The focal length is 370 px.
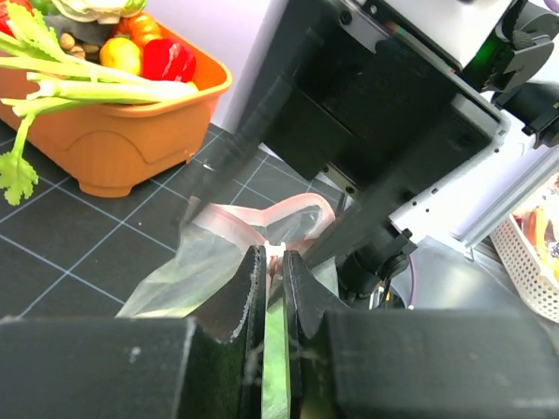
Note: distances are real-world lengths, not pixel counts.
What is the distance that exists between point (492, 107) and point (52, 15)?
63.3 centimetres

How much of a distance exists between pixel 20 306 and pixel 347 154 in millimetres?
393

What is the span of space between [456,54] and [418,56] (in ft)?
0.050

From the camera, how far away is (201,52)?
61.3cm

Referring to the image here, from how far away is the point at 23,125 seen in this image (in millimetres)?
327

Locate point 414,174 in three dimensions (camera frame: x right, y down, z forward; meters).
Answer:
(0.057, -0.015, 0.154)

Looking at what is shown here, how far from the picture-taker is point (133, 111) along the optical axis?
1.392ft

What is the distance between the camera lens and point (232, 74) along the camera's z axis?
29.62 inches

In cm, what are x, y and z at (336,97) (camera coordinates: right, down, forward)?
(2.6, -5.1, 16.8)

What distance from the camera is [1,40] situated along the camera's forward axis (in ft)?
1.058

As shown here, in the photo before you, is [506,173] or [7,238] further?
[506,173]

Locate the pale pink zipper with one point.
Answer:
[301, 200]

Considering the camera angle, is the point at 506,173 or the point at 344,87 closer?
the point at 344,87

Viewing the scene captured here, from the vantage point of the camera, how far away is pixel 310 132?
189 millimetres

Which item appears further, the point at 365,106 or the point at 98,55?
the point at 98,55

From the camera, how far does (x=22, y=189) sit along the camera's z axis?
34.3 cm

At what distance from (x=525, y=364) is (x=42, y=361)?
42 mm

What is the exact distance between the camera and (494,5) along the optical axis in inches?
5.21
